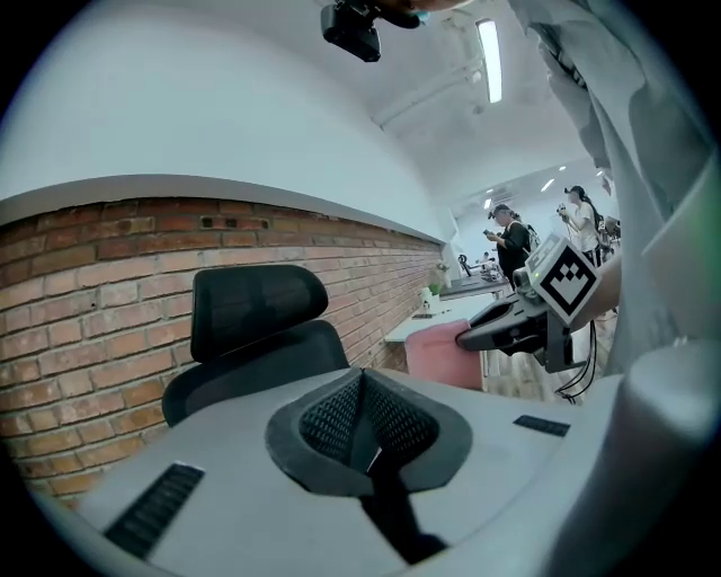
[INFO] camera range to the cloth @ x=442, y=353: 23.8 centimeters
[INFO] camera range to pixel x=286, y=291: 41.2 centimeters
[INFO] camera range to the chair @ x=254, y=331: 35.1 centimeters
